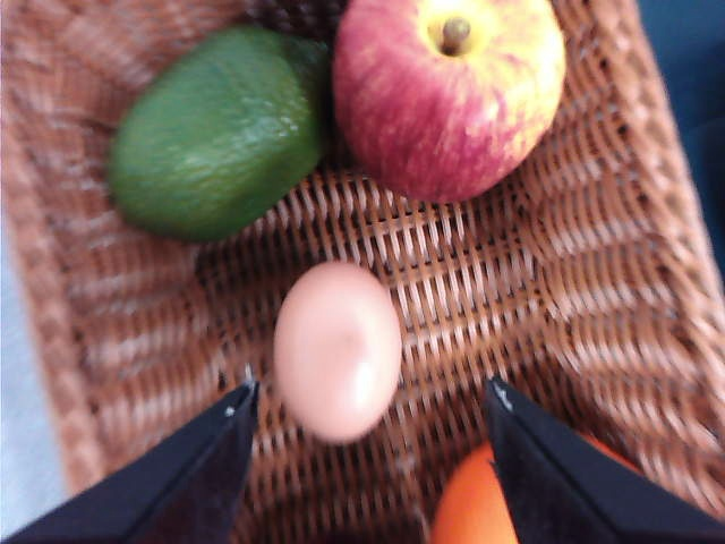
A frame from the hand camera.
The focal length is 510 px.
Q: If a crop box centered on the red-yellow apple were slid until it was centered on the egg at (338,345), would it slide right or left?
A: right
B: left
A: B
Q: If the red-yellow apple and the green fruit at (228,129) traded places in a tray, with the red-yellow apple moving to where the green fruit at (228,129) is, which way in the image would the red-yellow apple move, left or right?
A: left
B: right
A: A
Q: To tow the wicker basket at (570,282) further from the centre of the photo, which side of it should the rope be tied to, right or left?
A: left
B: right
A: B
